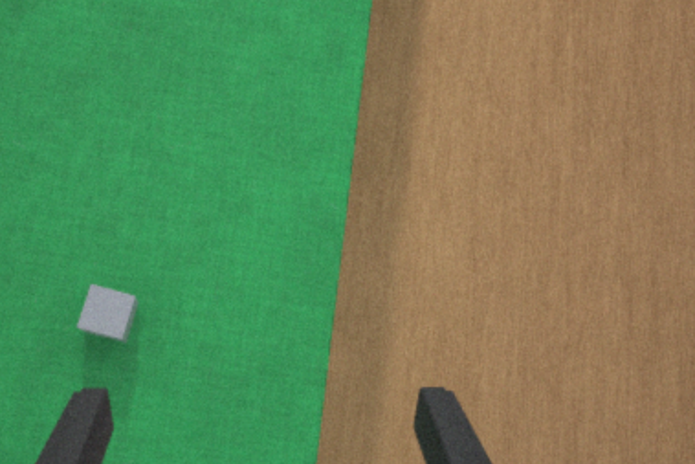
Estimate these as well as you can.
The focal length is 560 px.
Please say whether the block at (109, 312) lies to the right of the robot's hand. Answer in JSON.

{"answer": false}

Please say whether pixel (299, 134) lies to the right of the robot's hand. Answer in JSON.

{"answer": true}

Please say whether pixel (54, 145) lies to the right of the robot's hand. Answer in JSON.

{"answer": false}

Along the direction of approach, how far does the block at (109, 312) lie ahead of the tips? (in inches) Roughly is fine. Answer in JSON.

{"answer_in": 8}

